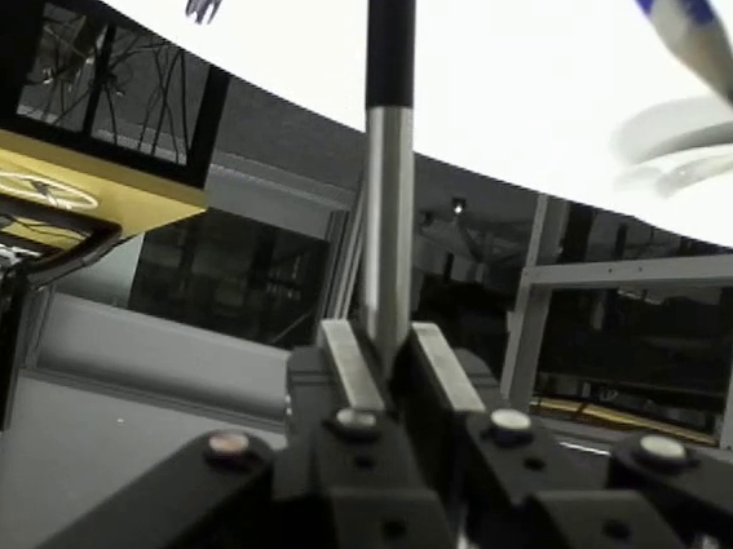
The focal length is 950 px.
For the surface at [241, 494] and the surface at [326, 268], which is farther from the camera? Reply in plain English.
The surface at [326, 268].
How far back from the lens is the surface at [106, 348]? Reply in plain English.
The surface at [106, 348] sits about 349.4cm away.
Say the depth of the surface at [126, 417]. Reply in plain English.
That's 351.3cm.
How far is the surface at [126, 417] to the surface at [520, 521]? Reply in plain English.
Estimated: 356.6cm.
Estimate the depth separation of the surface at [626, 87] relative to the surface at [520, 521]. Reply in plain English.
That's about 41.8cm.
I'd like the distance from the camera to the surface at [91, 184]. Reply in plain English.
Close to 110.4cm.
